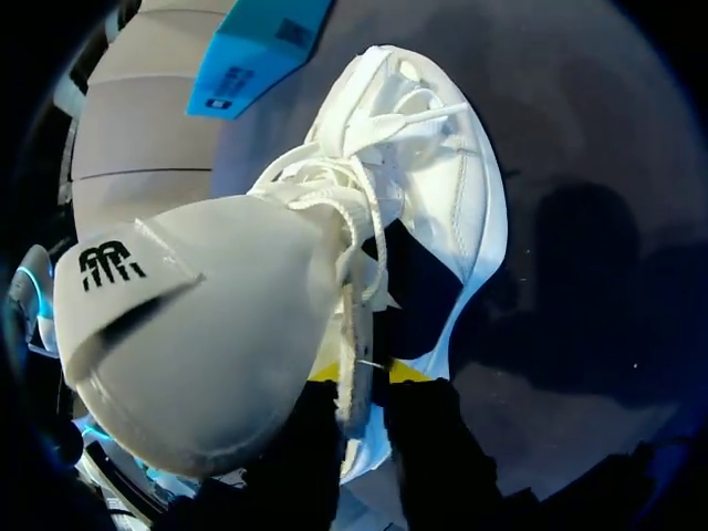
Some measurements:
> What's the depth of the surface at [552, 188] in this frame?
Maybe 3.5 in.
> Based on this photo, what's the distance between the surface at [482, 211] and the surface at [451, 230]?
Estimated: 0.8 in.
> What distance is the surface at [482, 211] from the camera at?
Close to 4.0 in.
